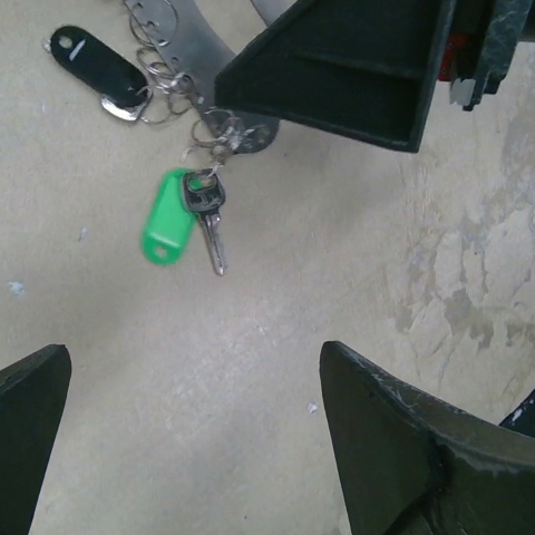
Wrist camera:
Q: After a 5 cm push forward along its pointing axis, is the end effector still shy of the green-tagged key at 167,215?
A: Yes
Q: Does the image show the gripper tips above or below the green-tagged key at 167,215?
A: Below
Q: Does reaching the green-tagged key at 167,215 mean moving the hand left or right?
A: Left
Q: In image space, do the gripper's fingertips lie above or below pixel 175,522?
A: Above
